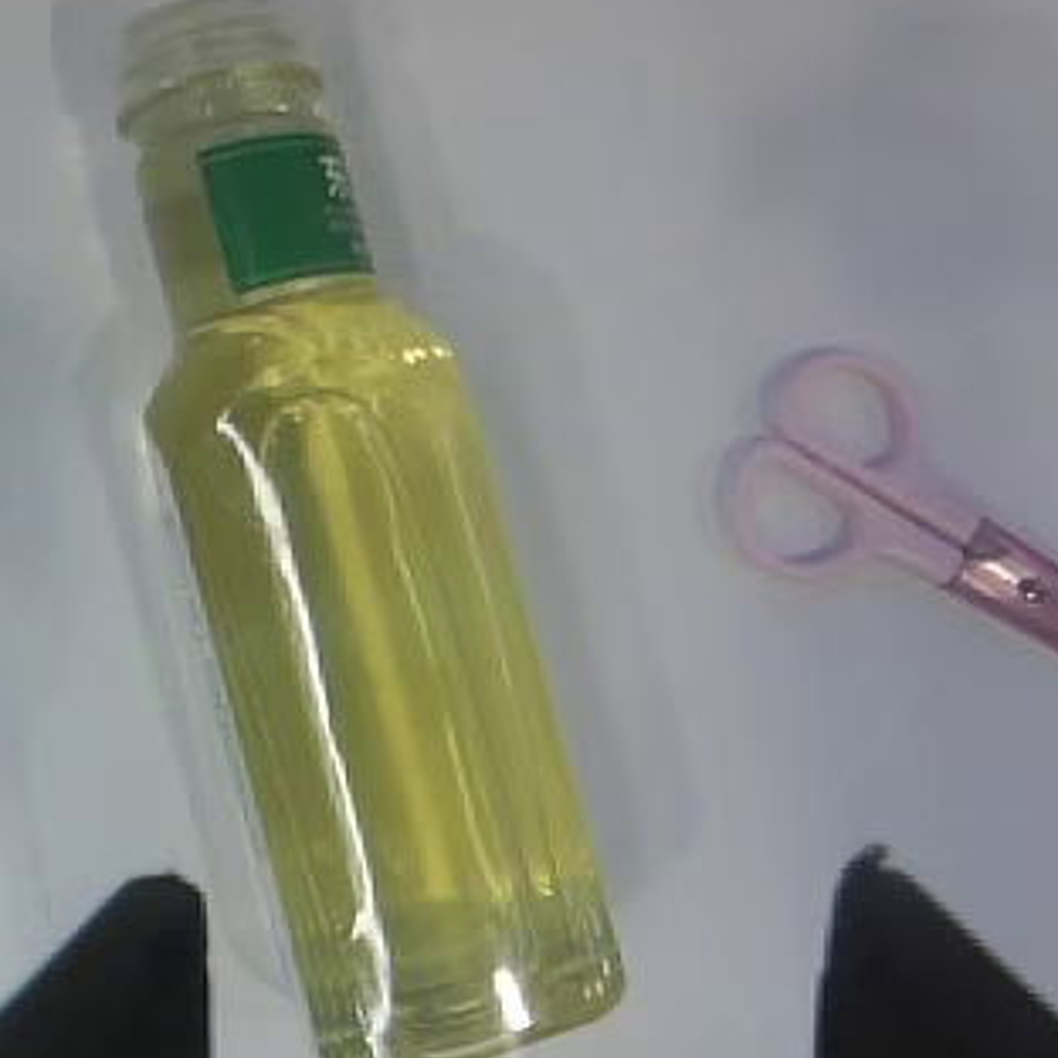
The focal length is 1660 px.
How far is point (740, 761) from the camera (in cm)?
36.7
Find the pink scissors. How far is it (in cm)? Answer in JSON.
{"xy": [896, 510], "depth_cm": 37.2}
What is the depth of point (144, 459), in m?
0.352
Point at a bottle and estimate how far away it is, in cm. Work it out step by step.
Position in the image: (317, 435)
Endpoints: (192, 568), (493, 486)
Span in the image = sqrt((493 - 192)^2 + (568 - 486)^2) = 312 px
True span: about 6.0 cm
Depth = focal length * true span / span in the image = 1660 * 6.0 / 312 = 31.9 cm
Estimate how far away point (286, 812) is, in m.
0.299
